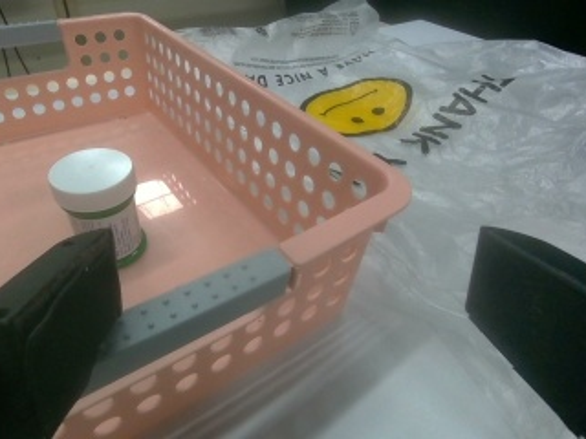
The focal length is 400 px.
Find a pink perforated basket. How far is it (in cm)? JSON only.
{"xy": [259, 182], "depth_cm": 23.8}
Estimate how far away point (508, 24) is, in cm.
60.7
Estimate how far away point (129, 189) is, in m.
0.199
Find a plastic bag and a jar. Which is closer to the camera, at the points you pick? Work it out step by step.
Plastic bag: at (506, 117), depth ≈ 37.3 cm
Jar: at (90, 178), depth ≈ 19.3 cm
Compare the depths: 19.3 < 37.3
Answer: jar
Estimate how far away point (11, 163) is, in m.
0.294
